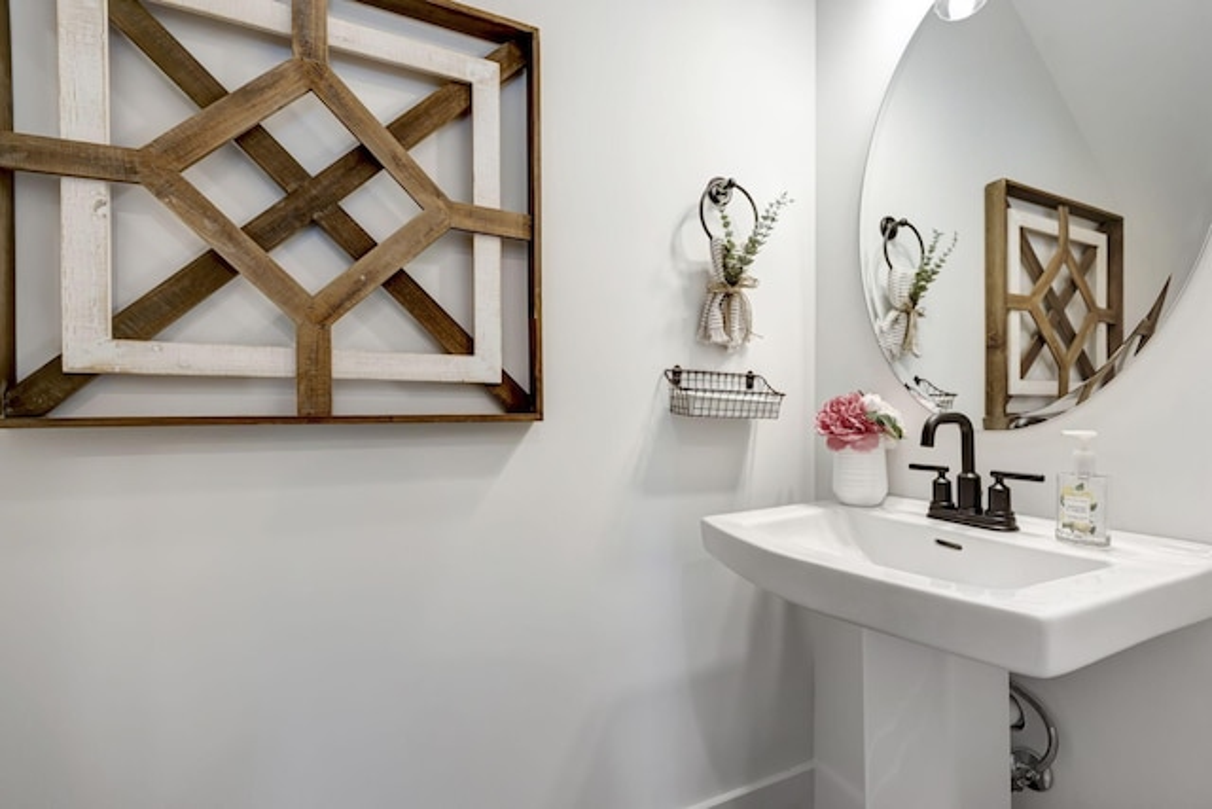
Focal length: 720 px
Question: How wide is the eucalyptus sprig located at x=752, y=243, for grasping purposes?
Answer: 0.1 m

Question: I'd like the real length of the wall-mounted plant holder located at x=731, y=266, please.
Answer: 0.3 m

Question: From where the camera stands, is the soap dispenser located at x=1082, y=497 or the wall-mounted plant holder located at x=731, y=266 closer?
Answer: the soap dispenser

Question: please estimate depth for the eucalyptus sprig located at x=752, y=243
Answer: 1.4 m

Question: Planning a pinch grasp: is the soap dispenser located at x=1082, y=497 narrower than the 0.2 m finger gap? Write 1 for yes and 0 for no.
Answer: 1

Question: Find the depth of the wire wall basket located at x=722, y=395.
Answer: 1.4 m

